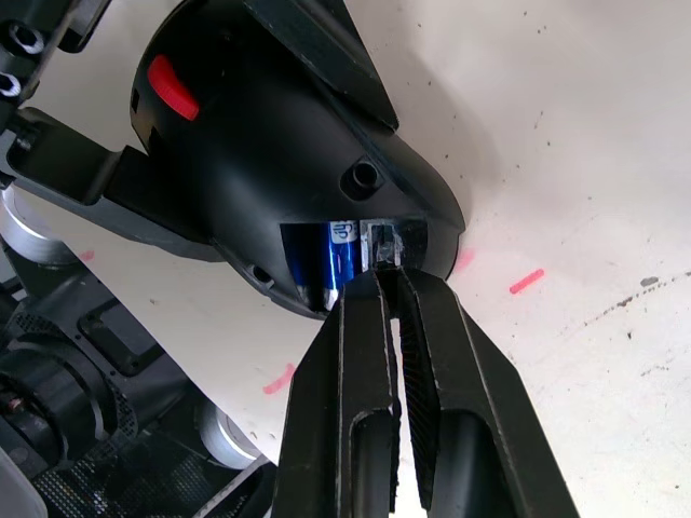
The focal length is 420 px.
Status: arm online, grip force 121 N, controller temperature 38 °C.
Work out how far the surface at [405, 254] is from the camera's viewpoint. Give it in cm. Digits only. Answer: 11.6
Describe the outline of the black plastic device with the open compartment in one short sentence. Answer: It has a rounded, roughly oval outline.
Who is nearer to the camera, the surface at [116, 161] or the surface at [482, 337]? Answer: surface at [482, 337]
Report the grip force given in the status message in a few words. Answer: 121 N
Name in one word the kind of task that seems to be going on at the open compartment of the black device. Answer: Servicing
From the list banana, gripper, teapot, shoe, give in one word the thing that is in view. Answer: Gripper
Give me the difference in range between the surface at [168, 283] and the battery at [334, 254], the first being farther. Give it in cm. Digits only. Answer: 5.8
